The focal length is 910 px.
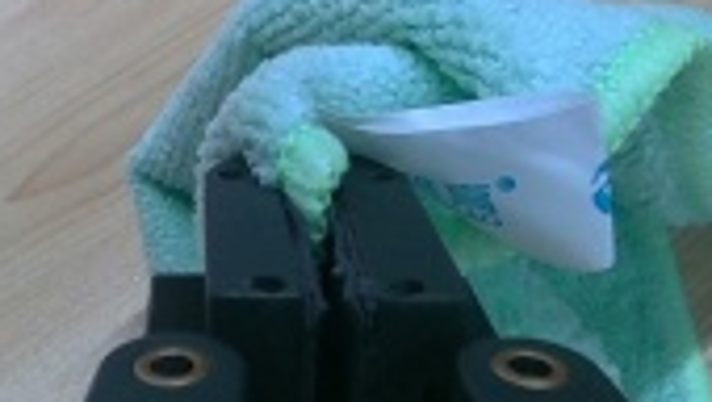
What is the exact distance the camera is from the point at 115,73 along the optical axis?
0.235 metres

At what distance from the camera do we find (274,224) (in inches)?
3.96

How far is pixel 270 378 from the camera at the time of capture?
8.5cm

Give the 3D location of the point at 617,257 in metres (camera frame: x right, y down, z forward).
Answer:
(0.060, 0.014, 0.221)

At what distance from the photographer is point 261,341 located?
0.278 ft

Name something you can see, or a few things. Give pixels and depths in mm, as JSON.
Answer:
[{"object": "green cloth", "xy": [441, 73], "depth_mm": 139}, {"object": "white label", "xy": [513, 169], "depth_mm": 117}]

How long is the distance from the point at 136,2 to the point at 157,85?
3.0 cm

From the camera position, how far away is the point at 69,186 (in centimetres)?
21.5

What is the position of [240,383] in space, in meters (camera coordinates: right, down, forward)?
(-0.010, 0.015, 0.075)

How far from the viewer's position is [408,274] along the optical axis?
89 millimetres

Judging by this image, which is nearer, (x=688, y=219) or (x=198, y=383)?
(x=198, y=383)

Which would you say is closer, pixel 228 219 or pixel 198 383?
pixel 198 383

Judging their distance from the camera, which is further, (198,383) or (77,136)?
(77,136)

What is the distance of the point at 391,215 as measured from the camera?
10.2 cm

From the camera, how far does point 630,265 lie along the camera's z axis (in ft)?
0.724

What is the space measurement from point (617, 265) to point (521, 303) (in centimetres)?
2.6
